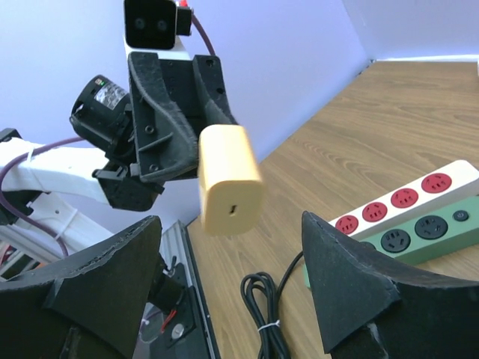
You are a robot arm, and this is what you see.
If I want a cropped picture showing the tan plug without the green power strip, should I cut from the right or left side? right
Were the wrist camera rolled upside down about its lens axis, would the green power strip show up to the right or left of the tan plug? left
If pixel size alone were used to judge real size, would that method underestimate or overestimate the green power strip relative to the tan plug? underestimate
